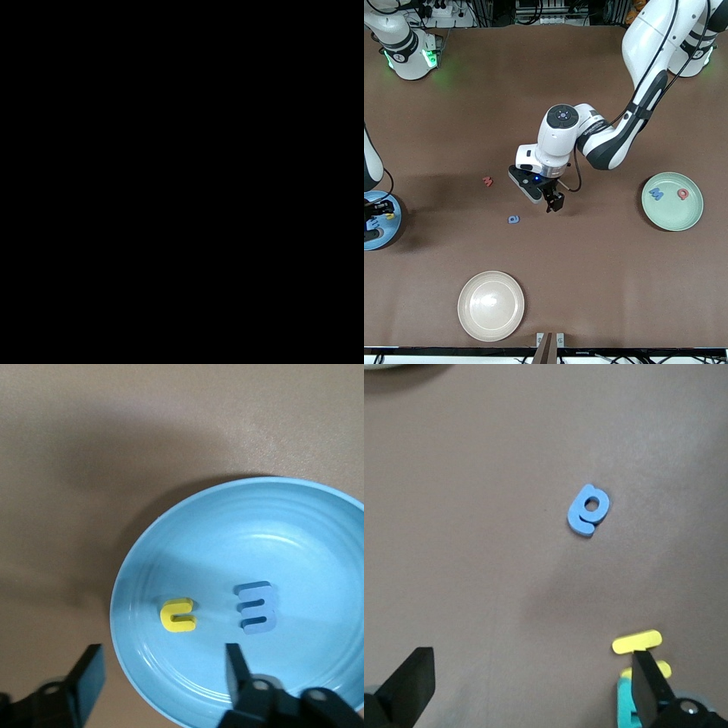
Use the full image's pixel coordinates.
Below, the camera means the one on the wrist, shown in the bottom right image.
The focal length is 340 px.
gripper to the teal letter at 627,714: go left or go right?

right

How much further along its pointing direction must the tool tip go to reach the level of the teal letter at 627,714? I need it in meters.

0.03 meters

